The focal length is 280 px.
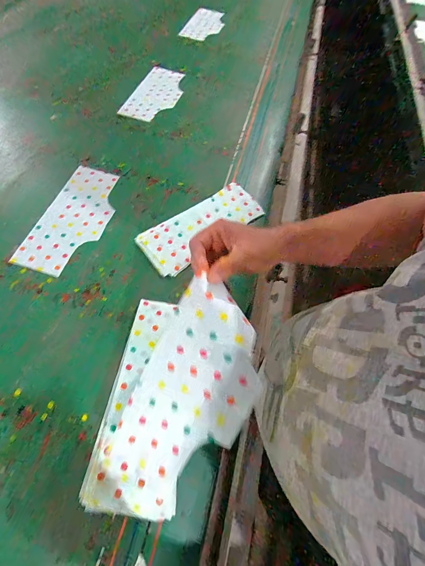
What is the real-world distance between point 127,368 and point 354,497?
33.3 cm

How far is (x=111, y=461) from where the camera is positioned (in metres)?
0.419

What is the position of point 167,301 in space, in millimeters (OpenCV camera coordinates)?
(-91, 30, 544)

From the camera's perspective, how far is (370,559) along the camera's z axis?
25.1cm

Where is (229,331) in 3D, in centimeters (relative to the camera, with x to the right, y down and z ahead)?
(1.8, 5.5, 35.6)

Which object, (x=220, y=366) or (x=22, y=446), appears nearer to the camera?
(x=220, y=366)

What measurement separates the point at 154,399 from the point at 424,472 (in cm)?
28.5

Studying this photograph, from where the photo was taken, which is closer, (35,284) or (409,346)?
(409,346)

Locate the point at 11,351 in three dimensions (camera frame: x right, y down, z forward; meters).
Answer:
(-0.336, 0.109, 0.456)

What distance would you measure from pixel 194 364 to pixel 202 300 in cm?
8.5

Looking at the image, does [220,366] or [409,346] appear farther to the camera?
[220,366]

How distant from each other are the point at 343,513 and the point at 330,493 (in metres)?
0.015

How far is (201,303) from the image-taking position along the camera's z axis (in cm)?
35.7

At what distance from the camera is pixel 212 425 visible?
371 millimetres

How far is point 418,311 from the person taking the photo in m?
0.259

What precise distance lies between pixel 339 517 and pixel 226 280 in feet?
0.798

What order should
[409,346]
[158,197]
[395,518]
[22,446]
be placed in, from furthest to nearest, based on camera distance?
[158,197] > [22,446] > [409,346] > [395,518]

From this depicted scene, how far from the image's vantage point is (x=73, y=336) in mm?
498

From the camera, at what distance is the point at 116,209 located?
24.00 inches

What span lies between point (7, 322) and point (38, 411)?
0.522 ft

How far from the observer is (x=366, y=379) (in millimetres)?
280

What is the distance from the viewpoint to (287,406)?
1.166ft

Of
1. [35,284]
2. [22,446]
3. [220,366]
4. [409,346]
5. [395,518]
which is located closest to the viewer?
[395,518]
